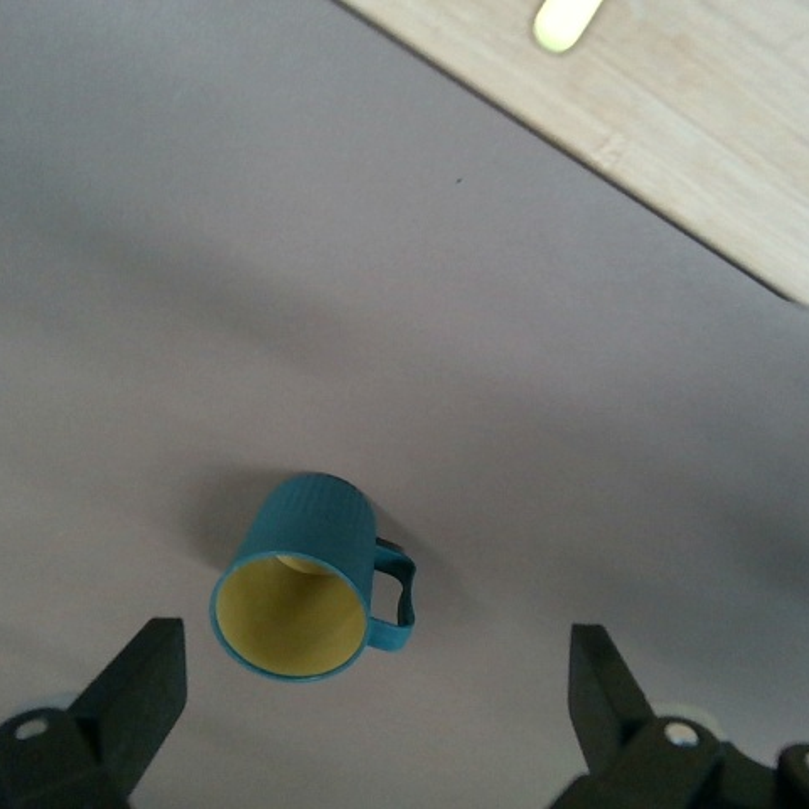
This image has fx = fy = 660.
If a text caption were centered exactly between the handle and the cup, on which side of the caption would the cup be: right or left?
Left.
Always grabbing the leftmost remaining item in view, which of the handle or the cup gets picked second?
The handle.
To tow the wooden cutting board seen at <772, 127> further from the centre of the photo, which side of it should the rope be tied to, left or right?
Right.
